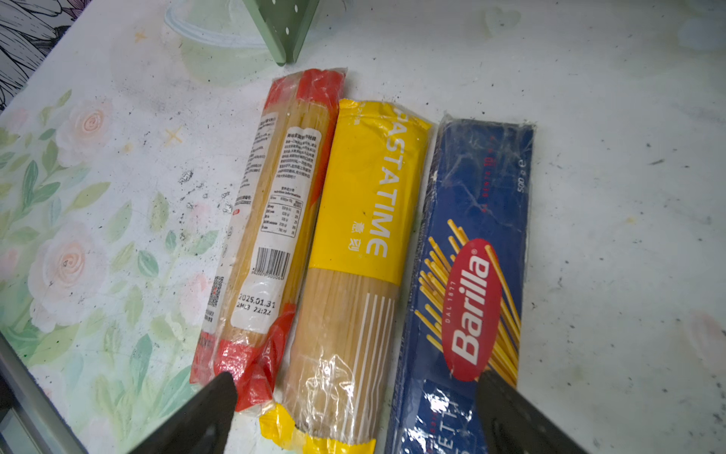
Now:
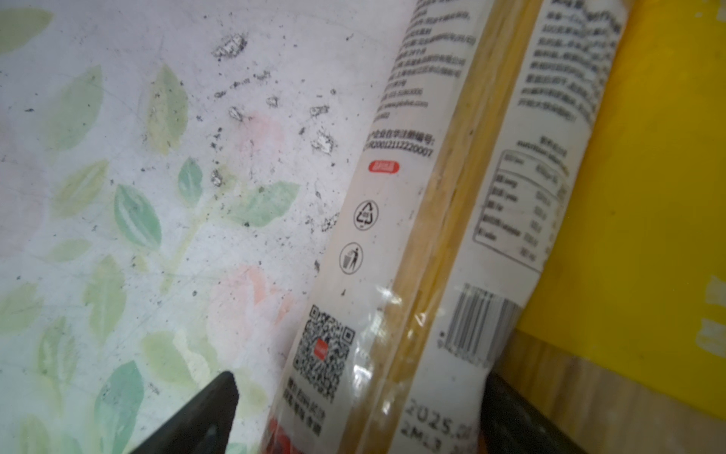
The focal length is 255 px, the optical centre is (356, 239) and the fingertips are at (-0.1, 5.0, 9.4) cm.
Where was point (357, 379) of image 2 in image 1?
[223, 294]
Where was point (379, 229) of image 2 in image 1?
[232, 236]
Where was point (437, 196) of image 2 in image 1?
[251, 218]
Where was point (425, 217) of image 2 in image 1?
[248, 227]
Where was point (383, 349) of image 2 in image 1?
[232, 279]
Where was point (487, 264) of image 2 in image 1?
[265, 237]
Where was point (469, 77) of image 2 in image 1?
[262, 170]
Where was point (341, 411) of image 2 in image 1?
[218, 308]
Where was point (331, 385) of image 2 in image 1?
[215, 301]
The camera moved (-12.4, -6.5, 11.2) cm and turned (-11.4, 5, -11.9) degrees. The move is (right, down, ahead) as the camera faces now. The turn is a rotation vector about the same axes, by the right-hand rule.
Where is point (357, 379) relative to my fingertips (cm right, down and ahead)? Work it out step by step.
Same point in image 1: (223, 294)
Lens distortion: small
Without the rotation = (223, 294) rotated by (11.4, -5, 11.9) degrees = (192, 212)
Parallax in y = 212 - 379 = -167 px
Pixels from centre = 212 - 239 = -27 px
Depth = (focal length · move down - pixels from centre · move ahead) / parallax = (255 · (-6.5) - (-27) · 11.2) / (-167) = (-1657.5 - (-302.4)) / (-167) = -1355.1 / (-167) = 8.1 cm
Right of the camera ≈ 0.0 cm
Down from the camera ≈ 4.1 cm
From the fingertips = (right, down, depth) - fingertips = (0.0, 4.1, 8.1) - (-0.1, 5.0, 9.4) = (0.1, -0.9, -1.3) cm
Would closing now pinch that exact spot? maybe
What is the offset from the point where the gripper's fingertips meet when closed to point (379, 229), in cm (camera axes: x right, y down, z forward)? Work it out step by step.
Same point in image 1: (232, 236)
Lens distortion: small
Without the rotation = (232, 236) rotated by (11.4, -5, 11.9) degrees = (208, 153)
Parallax in x = 208 - 379 = -171 px
Pixels from centre = 208 - 356 = -148 px
Depth = (focal length · move right - pixels from centre · move ahead) / parallax = (255 · (-12.4) - (-148) · 11.2) / (-171) = (-3162 - (-1657.6)) / (-171) = -1504.4 / (-171) = 8.8 cm
Right of the camera = (x - centre x) · depth / focal length = (379 - 356) · 8.8 / 255 = 0.8 cm
Down from the camera = (y - centre y) · depth / focal length = (229 - 239) · 8.8 / 255 = -0.3 cm
From the fingertips = (right, down, depth) - fingertips = (0.8, -0.3, 8.8) - (-0.1, 5.0, 9.4) = (0.9, -5.3, -0.6) cm
Would closing now pinch that exact spot? no
